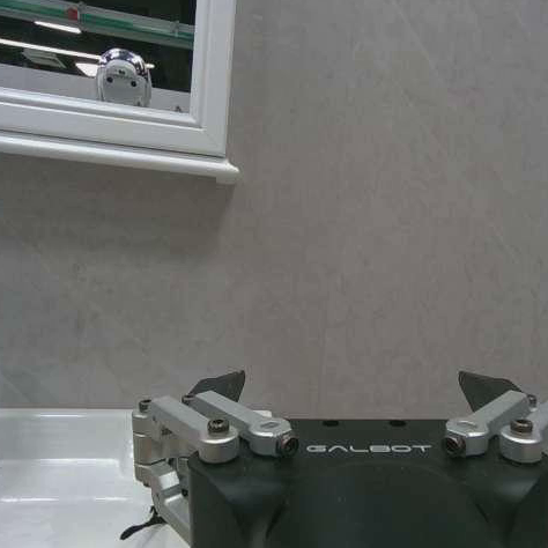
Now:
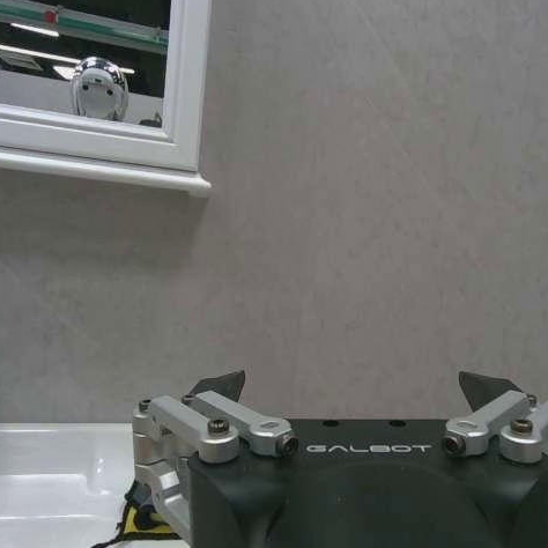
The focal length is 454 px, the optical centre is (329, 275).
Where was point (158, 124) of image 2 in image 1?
[185, 110]
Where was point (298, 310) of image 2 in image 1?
[326, 297]
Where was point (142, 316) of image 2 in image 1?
[171, 303]
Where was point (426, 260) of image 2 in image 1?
[454, 246]
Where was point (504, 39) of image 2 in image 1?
[536, 17]
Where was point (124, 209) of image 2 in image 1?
[152, 197]
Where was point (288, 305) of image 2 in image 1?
[315, 292]
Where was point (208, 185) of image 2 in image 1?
[236, 170]
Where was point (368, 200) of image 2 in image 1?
[395, 185]
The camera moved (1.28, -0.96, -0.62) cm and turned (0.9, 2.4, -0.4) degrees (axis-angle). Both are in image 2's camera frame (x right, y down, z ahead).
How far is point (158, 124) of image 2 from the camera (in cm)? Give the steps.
Same point in image 1: (185, 110)
Lens distortion: small
With the camera's turn undone = (185, 110) rotated by (-0.9, -2.4, 0.4) degrees = (166, 115)
Disparity in y = 115 - 124 = -9 px, too small to triangulate
Estimated depth: about 56.5 cm
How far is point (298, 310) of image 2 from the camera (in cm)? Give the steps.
Same point in image 1: (326, 297)
Lens distortion: small
With the camera's turn undone = (326, 297) rotated by (-0.9, -2.4, 0.4) degrees = (307, 304)
Disparity in x = 307 - 298 = 9 px, too small to triangulate
Estimated depth: about 68.4 cm
